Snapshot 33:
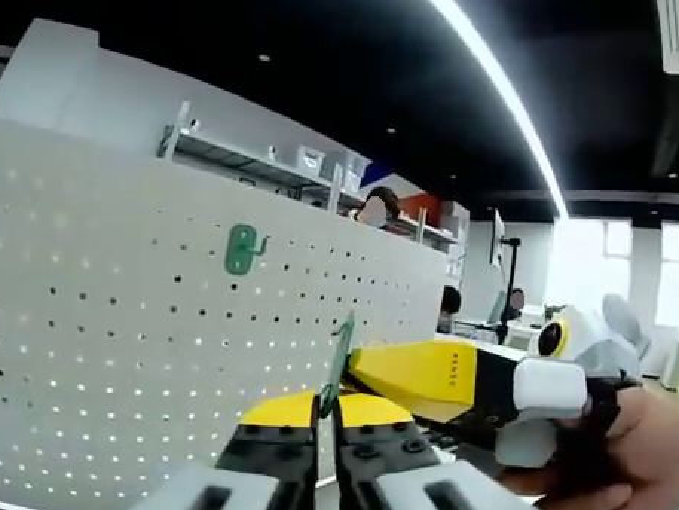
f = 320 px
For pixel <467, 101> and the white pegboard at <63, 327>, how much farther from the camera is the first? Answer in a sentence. The depth of pixel <467, 101> exceeds that of the white pegboard at <63, 327> by 7.9ft.
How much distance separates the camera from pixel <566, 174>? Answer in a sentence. From where the picture was taken, pixel <566, 174> is about 11.6ft away.
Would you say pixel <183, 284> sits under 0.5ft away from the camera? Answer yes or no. No
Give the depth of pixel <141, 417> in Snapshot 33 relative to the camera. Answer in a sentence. From the lens, pixel <141, 417> in Snapshot 33 is about 0.7ft away.
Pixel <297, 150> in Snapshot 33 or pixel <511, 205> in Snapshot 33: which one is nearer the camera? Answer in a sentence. From the camera's viewpoint, the closer of pixel <297, 150> in Snapshot 33 and pixel <511, 205> in Snapshot 33 is pixel <297, 150> in Snapshot 33.
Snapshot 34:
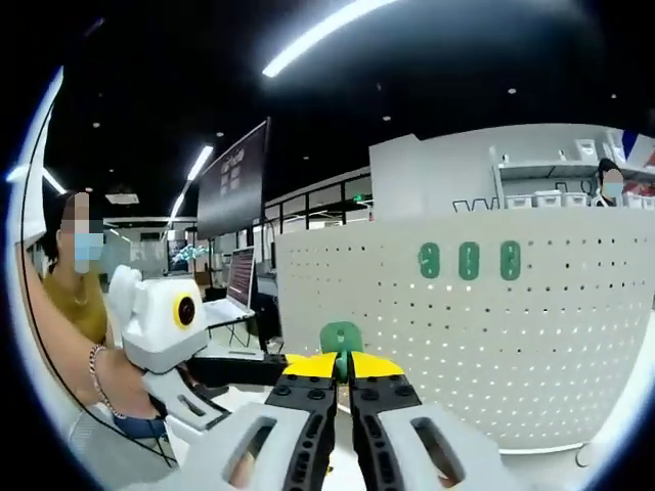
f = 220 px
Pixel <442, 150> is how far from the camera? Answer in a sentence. Along the camera's viewing axis, pixel <442, 150> is 7.9ft out.
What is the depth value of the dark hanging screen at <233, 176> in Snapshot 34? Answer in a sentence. The distance between the lens and the dark hanging screen at <233, 176> in Snapshot 34 is 2.3ft.
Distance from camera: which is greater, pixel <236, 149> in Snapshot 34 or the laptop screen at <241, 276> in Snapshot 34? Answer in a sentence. Of the two, pixel <236, 149> in Snapshot 34 and the laptop screen at <241, 276> in Snapshot 34, the farther is the laptop screen at <241, 276> in Snapshot 34.
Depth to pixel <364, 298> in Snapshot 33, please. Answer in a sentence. The distance from the camera to pixel <364, 298> in Snapshot 33 is 1.2ft.
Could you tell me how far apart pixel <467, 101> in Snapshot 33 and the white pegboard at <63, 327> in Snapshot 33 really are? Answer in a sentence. Pixel <467, 101> in Snapshot 33 and the white pegboard at <63, 327> in Snapshot 33 are 10.5ft apart.
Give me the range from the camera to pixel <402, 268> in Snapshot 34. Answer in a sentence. Pixel <402, 268> in Snapshot 34 is at a depth of 0.9ft.
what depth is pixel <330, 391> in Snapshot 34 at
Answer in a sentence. The camera is separated from pixel <330, 391> in Snapshot 34 by 0.2ft.
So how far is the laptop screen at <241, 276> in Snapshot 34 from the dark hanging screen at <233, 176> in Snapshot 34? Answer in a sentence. Taking depth into account, the laptop screen at <241, 276> in Snapshot 34 and the dark hanging screen at <233, 176> in Snapshot 34 are 1.3ft apart.
